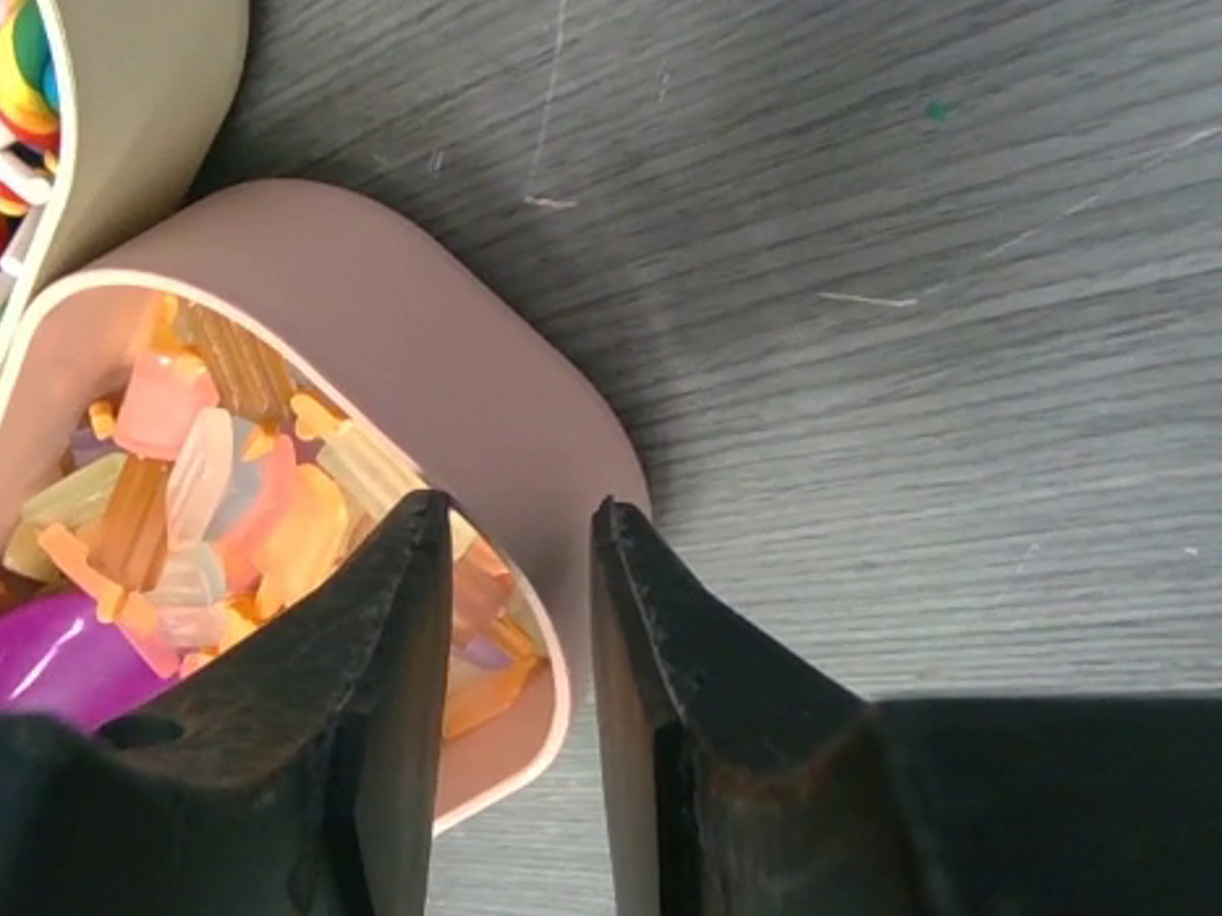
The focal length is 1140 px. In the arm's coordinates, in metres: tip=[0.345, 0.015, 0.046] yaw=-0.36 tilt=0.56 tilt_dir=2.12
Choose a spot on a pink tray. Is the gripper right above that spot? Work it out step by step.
Pink tray: pixel (493, 338)
Spot straight below the gripper: (534, 494)
Gap right in the image ≈ -0.014 m
Gap up in the image ≈ 0.013 m
Image right, in the arm's axes = (cos(yaw), sin(yaw)) = (cos(-0.36), sin(-0.36)) = (0.936, -0.352)
Image up, in the arm's axes = (-sin(yaw), cos(yaw)) = (0.352, 0.936)
Move = gap right × image right + gap up × image up = -0.014 × (0.936, -0.352) + 0.013 × (0.352, 0.936) = (-0.009, 0.017) m
Target = tip + move = (0.345, 0.015) + (-0.009, 0.017) = (0.336, 0.032) m
Distance to move = √((-0.009)² + 0.017²) = 0.019 m
Lined up (within 0.02 m)? 0.019 < 0.02, so yes
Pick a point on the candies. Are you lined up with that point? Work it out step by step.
Candies: pixel (202, 498)
Spot straight below the gripper: (534, 494)
Gap right in the image ≈ -0.069 m
Gap up in the image ≈ -0.028 m
Image right, in the arm's axes = (cos(yaw), sin(yaw)) = (cos(-0.36), sin(-0.36)) = (0.936, -0.352)
Image up, in the arm's axes = (-sin(yaw), cos(yaw)) = (0.352, 0.936)
Move = gap right × image right + gap up × image up = -0.069 × (0.936, -0.352) + (-0.028) × (0.352, 0.936) = (-0.074, -0.002) m
Target = tip + move = (0.345, 0.015) + (-0.074, -0.002) = (0.271, 0.013) m
Distance to move = √((-0.074)² + (-0.002)²) = 0.074 m
Lined up (within 0.02 m)? 0.074 ≥ 0.02, so no
